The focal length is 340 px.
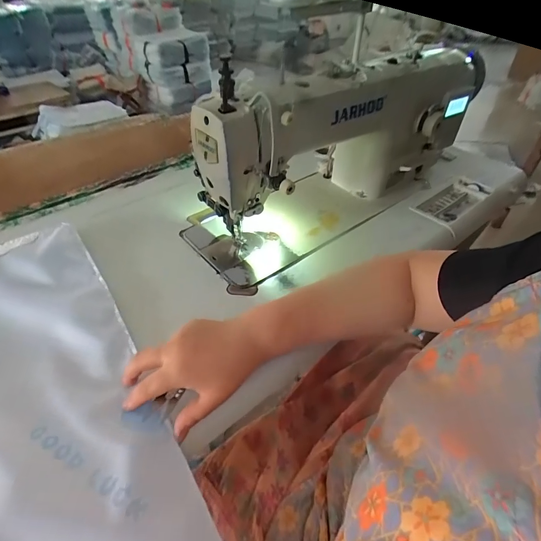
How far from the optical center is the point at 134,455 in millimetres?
318

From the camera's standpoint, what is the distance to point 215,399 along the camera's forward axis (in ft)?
1.119

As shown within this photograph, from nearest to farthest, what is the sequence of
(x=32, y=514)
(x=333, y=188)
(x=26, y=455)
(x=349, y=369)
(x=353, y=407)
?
(x=32, y=514), (x=26, y=455), (x=353, y=407), (x=349, y=369), (x=333, y=188)

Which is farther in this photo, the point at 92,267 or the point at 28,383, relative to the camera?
the point at 92,267

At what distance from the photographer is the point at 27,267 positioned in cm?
49.0

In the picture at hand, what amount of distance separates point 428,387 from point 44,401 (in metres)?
0.379

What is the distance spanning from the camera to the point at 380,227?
0.609m

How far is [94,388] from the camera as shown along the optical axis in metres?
0.371

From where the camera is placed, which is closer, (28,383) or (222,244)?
(28,383)

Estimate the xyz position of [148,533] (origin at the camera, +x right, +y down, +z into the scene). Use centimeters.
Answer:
(-10.0, 21.5, 28.0)

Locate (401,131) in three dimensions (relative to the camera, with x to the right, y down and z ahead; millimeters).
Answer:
(238, -254, 624)

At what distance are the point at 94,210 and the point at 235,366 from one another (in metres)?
0.457

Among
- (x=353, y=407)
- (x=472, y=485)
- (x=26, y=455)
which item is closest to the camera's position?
(x=472, y=485)

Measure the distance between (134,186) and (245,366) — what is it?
19.78 inches

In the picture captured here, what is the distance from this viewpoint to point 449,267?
1.164 ft

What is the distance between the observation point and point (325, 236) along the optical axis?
587 mm

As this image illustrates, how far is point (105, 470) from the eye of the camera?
309 millimetres

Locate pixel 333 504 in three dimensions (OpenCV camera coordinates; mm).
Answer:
(74, 275, 403)

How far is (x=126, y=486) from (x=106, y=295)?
0.814ft

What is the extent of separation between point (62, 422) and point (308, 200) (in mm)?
511

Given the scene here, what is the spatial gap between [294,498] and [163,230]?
46.1 centimetres

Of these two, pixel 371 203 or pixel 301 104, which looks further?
pixel 371 203

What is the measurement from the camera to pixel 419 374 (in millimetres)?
302
